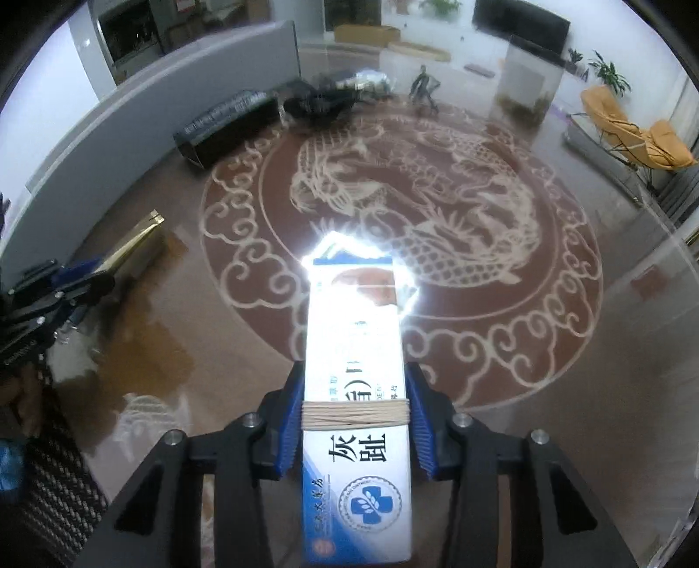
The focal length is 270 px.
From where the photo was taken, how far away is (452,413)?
0.082m

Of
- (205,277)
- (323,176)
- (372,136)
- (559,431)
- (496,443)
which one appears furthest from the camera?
(372,136)

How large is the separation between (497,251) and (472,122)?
186 mm

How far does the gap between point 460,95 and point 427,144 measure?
0.178 metres

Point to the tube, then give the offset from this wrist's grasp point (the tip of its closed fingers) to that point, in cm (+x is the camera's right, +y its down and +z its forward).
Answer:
[131,251], offset (-15.0, -6.8, 0.6)

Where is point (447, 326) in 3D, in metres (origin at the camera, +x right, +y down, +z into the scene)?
(0.049, 0.014, 0.132)

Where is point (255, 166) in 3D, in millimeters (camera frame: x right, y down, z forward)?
(-79, -109, 192)

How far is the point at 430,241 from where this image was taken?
155 mm

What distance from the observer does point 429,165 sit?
0.186m

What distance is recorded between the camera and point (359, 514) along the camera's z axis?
0.074 metres

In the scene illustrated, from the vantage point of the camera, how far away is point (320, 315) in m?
0.117

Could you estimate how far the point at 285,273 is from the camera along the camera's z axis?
147 millimetres

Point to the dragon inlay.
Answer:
[415,197]

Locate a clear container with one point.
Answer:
[527,83]

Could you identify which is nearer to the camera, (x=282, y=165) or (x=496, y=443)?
(x=496, y=443)

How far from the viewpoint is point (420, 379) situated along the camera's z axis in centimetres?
10.3

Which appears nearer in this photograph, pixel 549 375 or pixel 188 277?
pixel 549 375

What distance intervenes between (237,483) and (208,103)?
37.1 centimetres

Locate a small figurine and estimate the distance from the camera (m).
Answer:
[424, 88], 0.239 m

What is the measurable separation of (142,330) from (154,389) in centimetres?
4.2

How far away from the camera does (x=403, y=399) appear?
98 mm
